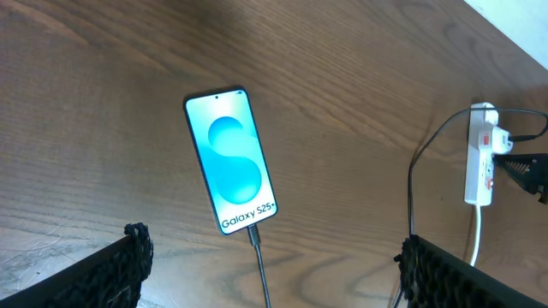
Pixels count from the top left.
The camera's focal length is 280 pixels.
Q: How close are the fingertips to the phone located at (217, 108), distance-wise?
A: 0.238 meters
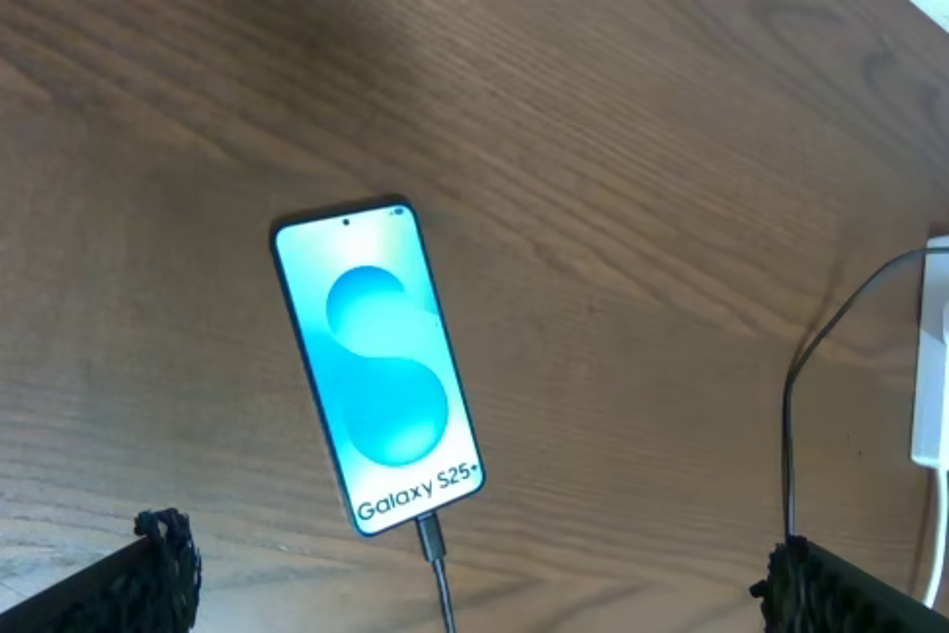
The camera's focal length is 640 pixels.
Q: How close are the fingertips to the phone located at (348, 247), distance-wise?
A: 0.238 meters
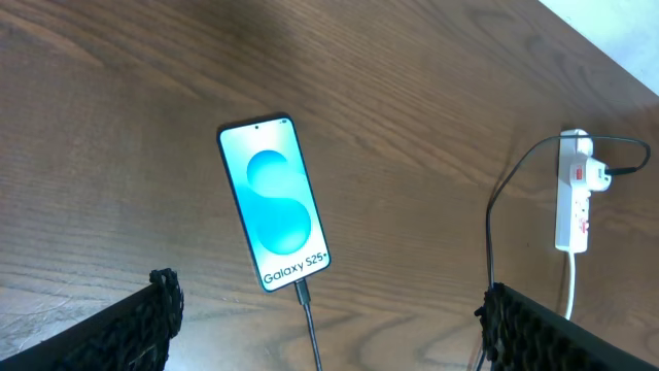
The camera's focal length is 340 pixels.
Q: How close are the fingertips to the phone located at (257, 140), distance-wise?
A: 0.239 meters
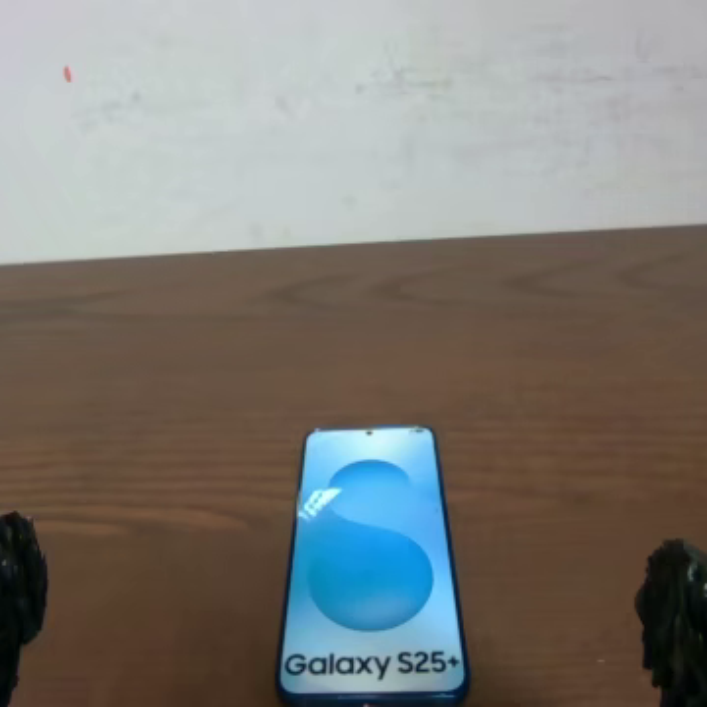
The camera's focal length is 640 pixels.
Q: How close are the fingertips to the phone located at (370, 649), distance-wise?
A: 0.177 meters
